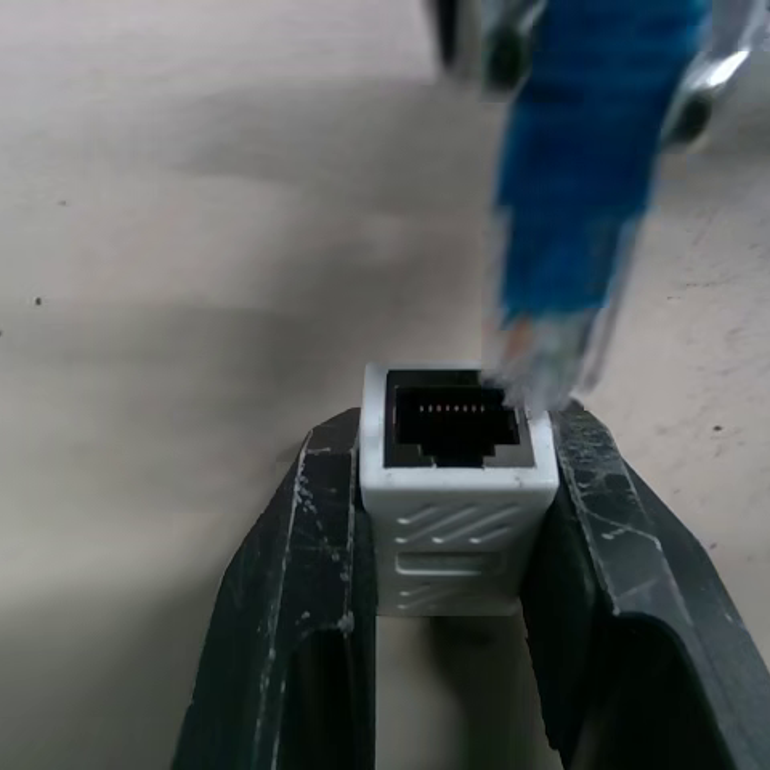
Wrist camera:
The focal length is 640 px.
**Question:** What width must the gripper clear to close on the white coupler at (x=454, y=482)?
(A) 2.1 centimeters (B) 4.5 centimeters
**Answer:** (A)

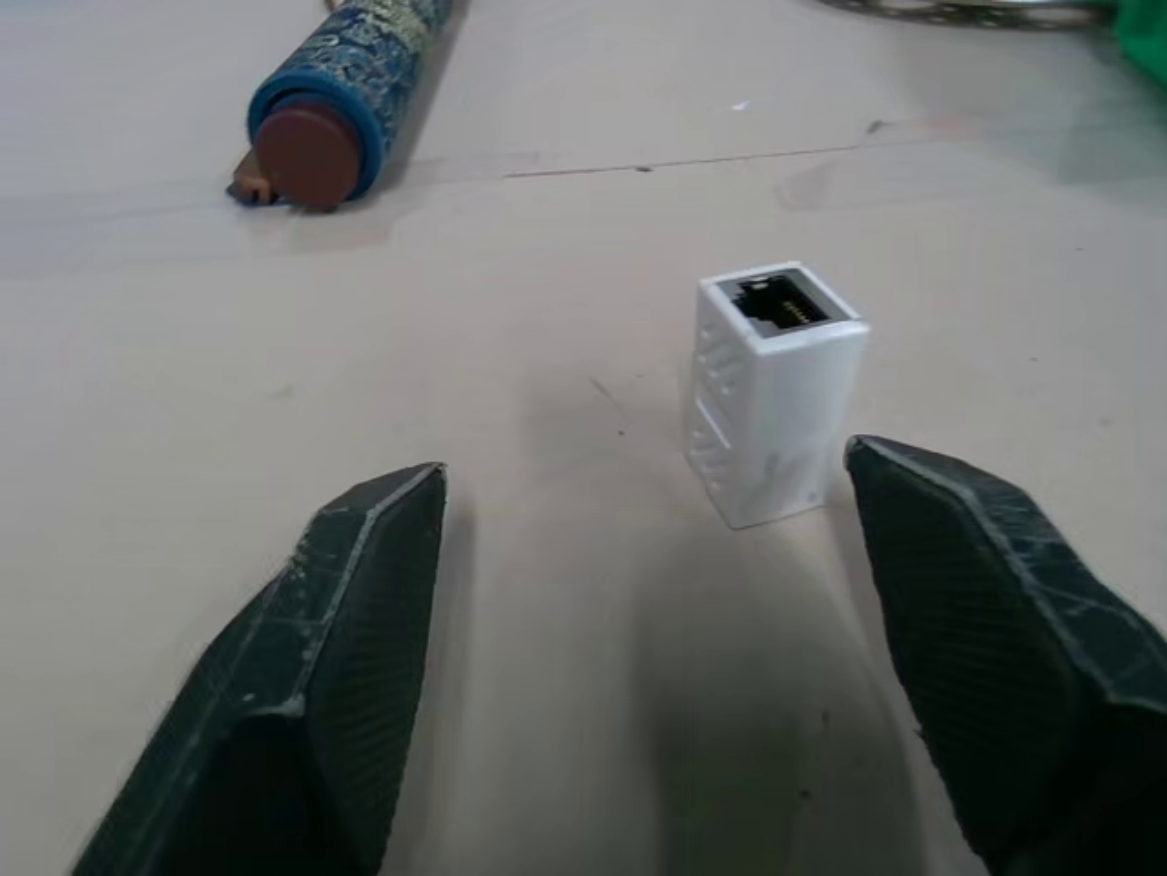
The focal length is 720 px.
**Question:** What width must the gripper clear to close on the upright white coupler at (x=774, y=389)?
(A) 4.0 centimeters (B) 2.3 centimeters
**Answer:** (B)

